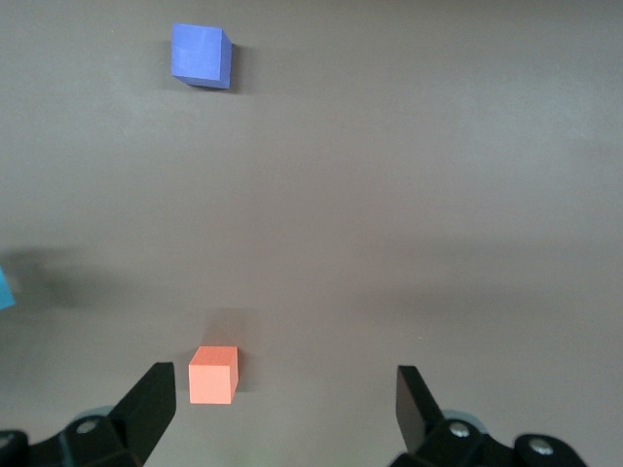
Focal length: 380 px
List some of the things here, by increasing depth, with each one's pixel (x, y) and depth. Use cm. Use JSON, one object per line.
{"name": "light blue object", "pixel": [201, 54], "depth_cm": 45.2}
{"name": "orange cube", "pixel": [213, 371], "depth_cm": 54.4}
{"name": "light blue object", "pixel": [7, 300], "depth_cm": 55.1}

